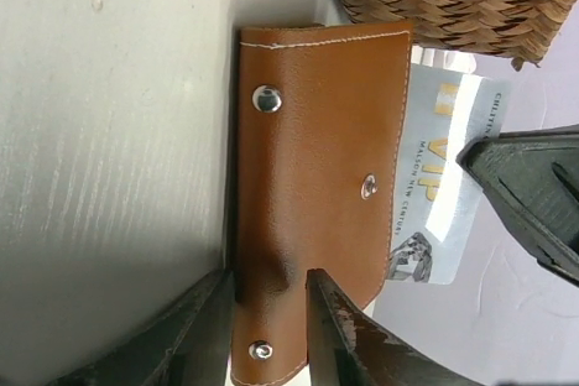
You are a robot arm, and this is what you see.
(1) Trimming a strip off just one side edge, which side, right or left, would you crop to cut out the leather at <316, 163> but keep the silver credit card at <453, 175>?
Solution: left
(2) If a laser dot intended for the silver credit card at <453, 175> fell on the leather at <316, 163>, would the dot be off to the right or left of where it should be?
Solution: left
